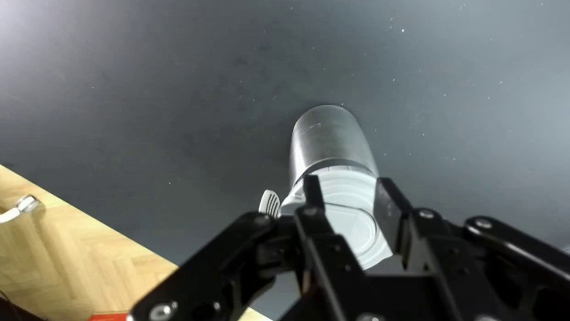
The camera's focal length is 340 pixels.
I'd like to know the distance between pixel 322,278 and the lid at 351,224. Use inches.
Around 6.3 inches
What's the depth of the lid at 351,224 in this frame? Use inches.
Around 9.5 inches
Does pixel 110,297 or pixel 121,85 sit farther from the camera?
Pixel 110,297
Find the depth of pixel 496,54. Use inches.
Around 16.6 inches
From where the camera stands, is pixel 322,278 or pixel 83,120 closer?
Pixel 322,278
